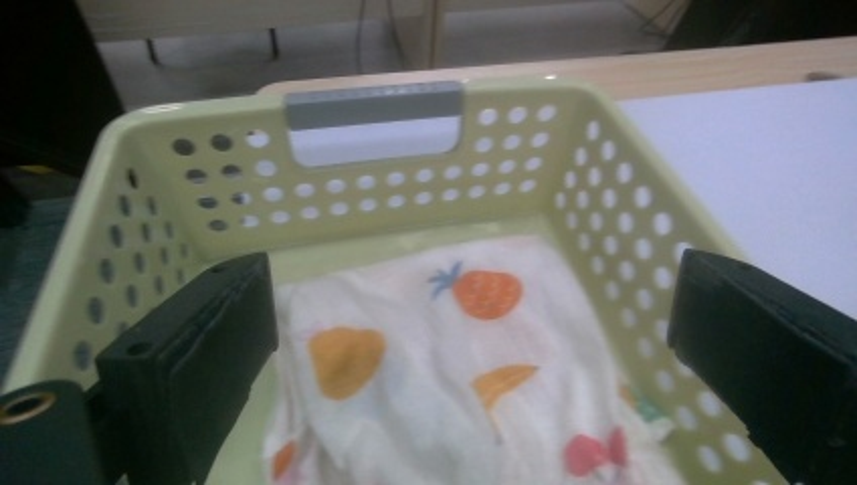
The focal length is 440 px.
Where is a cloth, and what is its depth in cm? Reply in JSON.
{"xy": [475, 372], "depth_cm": 17.5}
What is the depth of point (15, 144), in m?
0.912
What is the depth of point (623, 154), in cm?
18.8
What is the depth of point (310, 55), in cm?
155.7
